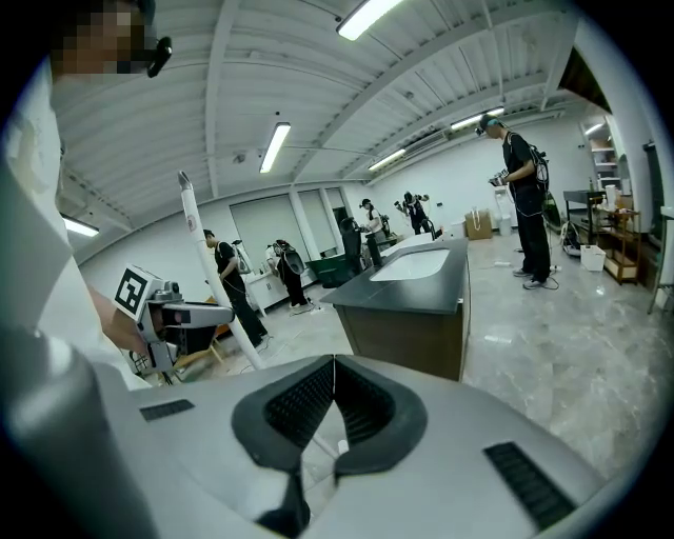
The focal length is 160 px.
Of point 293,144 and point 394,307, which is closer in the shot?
point 394,307

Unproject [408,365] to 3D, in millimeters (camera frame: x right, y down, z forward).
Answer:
(250, 317, 496)

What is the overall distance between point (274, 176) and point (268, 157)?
133.4 cm

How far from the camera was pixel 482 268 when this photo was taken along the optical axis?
1.758 m

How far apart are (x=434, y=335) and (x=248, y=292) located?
3275mm

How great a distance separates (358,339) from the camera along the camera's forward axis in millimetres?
639

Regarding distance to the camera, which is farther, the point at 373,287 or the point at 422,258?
the point at 422,258

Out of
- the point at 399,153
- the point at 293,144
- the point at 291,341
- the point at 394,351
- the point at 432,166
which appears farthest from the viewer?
the point at 432,166

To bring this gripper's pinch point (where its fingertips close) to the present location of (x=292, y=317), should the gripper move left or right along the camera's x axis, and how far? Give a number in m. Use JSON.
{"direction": "left", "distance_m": 0.715}

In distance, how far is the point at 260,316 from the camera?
9.550ft

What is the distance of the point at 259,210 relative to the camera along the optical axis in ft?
10.878

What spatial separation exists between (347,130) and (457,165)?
2981mm

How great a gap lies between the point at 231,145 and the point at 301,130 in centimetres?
111.1

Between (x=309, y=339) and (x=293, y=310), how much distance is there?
1107mm

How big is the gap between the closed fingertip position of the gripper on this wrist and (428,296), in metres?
0.363

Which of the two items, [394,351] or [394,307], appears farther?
[394,351]

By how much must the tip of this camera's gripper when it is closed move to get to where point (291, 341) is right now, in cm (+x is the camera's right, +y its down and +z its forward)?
(-54.3, 72.5, 167.9)

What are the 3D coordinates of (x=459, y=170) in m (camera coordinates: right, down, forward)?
(3.102, -2.702, 3.029)

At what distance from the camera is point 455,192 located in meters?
3.357

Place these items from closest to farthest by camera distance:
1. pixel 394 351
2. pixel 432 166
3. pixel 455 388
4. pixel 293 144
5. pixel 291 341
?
pixel 455 388 → pixel 394 351 → pixel 291 341 → pixel 293 144 → pixel 432 166

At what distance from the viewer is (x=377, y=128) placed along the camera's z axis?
7.954ft

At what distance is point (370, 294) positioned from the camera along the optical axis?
0.528 metres

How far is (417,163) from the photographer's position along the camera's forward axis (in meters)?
3.719

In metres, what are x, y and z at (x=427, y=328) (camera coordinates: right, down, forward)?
(0.246, 0.145, 0.395)

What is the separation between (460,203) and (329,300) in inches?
185.91

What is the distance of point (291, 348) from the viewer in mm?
1638

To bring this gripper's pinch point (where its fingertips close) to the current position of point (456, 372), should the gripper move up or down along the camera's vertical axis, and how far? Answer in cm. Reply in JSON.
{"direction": "down", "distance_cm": 23.4}
